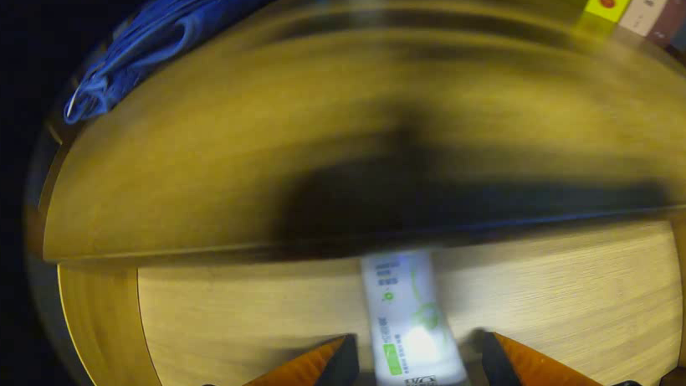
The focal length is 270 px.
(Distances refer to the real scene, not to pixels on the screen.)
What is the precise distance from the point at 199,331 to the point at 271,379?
0.442ft

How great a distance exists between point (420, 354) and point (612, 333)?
0.482 ft

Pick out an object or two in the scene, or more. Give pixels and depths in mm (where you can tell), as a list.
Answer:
- packet [416,334]
- open drawer [591,301]: 110 mm
- countertop [215,150]

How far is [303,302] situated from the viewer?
0.164m

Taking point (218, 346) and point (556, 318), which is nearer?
point (556, 318)

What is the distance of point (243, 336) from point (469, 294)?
0.165m

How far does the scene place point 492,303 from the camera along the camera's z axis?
0.133 metres

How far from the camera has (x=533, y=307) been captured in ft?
0.405

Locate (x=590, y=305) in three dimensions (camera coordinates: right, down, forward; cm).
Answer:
(15.9, 8.1, 11.0)

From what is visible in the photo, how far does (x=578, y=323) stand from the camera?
10.8cm

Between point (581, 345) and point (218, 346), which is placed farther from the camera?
point (218, 346)

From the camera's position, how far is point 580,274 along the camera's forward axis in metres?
0.121

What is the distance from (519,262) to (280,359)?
17.9 cm

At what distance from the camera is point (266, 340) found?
162mm

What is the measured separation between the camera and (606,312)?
0.336ft

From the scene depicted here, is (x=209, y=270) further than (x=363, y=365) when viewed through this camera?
Yes

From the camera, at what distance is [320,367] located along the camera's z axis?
0.345 feet

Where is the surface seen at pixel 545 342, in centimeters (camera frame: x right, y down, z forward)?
(12.1, 10.6, 11.1)
